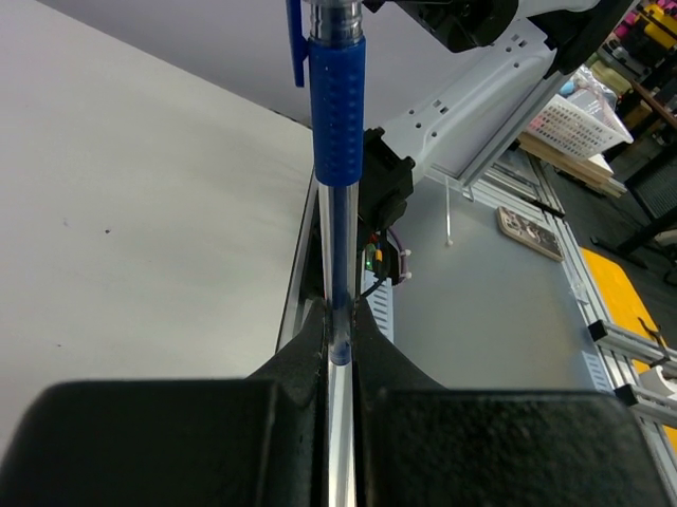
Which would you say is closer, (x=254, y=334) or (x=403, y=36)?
(x=254, y=334)

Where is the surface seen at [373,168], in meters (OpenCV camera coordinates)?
(0.029, -0.087, 0.417)

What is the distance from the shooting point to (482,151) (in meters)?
0.763

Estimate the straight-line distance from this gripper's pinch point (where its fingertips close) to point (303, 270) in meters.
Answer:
0.335

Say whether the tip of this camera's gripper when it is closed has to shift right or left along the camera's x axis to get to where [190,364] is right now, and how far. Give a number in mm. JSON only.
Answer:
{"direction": "left", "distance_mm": 130}

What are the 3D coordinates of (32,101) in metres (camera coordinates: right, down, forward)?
(-0.345, -0.169, 0.452)

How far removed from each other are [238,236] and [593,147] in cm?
85.7

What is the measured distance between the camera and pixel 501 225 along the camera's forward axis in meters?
0.754

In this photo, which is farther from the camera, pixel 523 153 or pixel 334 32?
pixel 523 153

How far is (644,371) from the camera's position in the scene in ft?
2.257

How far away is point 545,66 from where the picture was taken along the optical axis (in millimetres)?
423

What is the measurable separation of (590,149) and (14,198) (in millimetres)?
1047

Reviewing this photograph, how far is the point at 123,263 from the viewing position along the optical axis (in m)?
0.384

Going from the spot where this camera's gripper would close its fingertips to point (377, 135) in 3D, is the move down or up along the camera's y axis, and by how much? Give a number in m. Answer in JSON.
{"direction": "up", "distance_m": 0.140}

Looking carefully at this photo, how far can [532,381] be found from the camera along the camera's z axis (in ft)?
1.775

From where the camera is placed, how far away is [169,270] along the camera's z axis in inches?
15.80

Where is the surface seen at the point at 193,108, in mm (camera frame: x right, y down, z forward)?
(-212, -206, 577)

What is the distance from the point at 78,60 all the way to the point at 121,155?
17.9cm

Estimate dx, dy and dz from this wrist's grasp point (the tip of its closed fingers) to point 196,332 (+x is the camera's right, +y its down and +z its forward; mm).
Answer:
(-133, 51, 226)

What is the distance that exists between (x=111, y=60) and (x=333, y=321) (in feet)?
2.004

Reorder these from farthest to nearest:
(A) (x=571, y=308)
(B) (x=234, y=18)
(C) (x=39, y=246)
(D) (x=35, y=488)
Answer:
(A) (x=571, y=308)
(B) (x=234, y=18)
(C) (x=39, y=246)
(D) (x=35, y=488)

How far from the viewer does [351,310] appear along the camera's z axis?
12.6cm

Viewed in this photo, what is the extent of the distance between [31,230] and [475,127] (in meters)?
0.663

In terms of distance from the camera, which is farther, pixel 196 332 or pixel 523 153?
pixel 523 153

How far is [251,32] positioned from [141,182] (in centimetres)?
33.7

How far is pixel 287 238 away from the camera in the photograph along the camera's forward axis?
0.501 metres

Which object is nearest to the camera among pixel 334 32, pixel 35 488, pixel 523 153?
pixel 35 488
